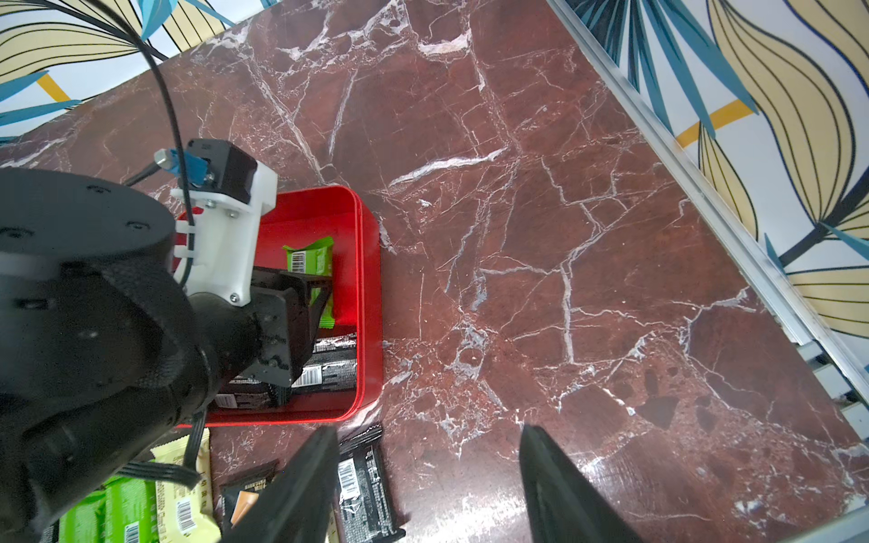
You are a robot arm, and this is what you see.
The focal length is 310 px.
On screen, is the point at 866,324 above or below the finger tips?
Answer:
above
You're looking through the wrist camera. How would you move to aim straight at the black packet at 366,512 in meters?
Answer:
0.050 to the left / 0.191 down
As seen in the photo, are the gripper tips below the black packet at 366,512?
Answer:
no
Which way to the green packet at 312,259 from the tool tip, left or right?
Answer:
left
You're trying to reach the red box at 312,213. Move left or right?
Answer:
left
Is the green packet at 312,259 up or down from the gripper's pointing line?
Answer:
down
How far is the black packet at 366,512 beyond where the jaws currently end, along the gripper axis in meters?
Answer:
0.077
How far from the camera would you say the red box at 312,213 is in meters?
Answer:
0.323
